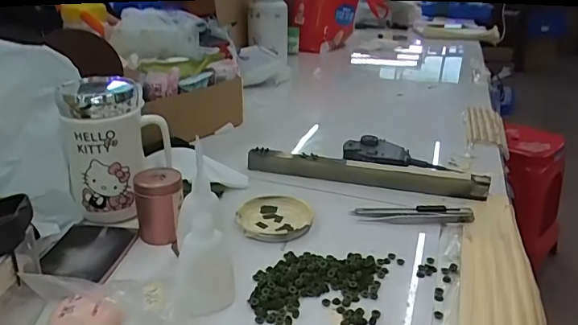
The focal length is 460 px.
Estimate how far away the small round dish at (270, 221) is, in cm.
48.4
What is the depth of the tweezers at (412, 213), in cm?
50.1
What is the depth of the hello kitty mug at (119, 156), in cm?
46.9
